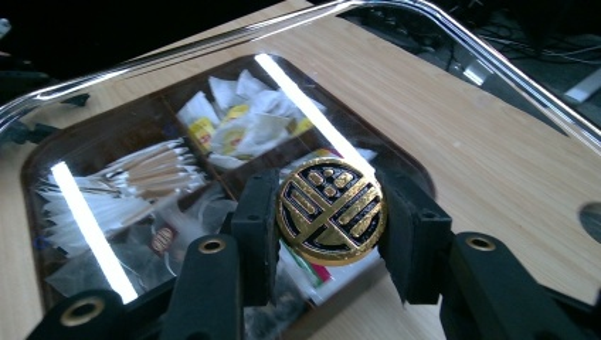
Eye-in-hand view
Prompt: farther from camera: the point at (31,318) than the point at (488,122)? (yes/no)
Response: No.

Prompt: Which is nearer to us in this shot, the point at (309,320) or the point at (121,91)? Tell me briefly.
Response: Going with the point at (309,320).

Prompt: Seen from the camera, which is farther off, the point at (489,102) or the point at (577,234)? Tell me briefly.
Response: The point at (489,102) is further away.

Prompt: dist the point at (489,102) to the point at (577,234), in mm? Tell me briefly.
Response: It's about 174 millimetres.

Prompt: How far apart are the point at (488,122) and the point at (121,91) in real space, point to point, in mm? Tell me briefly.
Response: Just about 460 millimetres.

